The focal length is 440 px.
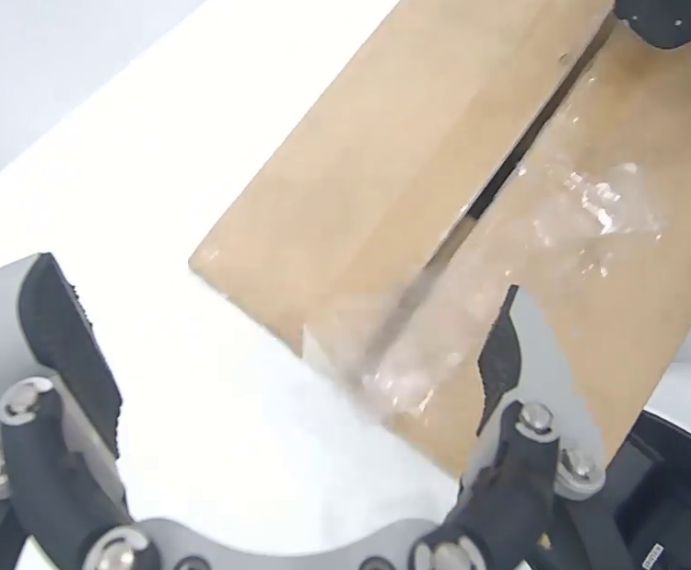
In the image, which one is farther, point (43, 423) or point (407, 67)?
point (407, 67)

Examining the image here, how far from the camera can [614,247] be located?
248 millimetres

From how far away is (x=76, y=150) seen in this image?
46.9cm

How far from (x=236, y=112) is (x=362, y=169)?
0.883ft

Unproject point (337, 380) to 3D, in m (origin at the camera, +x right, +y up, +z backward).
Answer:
(-0.004, -0.051, -0.238)

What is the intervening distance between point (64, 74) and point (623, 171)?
1.582 m

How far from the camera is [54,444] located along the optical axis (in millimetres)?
69

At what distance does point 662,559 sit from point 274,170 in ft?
2.635

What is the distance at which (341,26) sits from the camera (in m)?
0.488

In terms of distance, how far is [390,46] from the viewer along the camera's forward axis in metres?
0.286

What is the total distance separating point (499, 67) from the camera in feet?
0.910

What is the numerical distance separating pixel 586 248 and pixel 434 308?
8.8 cm

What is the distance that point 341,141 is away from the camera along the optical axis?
0.272 metres

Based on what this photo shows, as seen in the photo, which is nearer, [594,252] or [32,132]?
[594,252]

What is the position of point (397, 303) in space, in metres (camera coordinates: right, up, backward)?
(0.028, -0.010, -0.245)

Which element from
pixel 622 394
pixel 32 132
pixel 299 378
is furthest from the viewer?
pixel 32 132

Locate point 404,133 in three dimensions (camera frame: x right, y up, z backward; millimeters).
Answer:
(36, 93, -271)

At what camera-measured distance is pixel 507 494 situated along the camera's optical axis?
0.253 ft

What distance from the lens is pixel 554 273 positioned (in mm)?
246

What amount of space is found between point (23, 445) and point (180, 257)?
0.386 metres

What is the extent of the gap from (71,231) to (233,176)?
19.1 cm

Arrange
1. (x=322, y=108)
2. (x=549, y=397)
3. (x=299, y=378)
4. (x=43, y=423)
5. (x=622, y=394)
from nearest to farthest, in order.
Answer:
(x=43, y=423) < (x=549, y=397) < (x=622, y=394) < (x=322, y=108) < (x=299, y=378)

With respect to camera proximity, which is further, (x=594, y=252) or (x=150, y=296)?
(x=150, y=296)
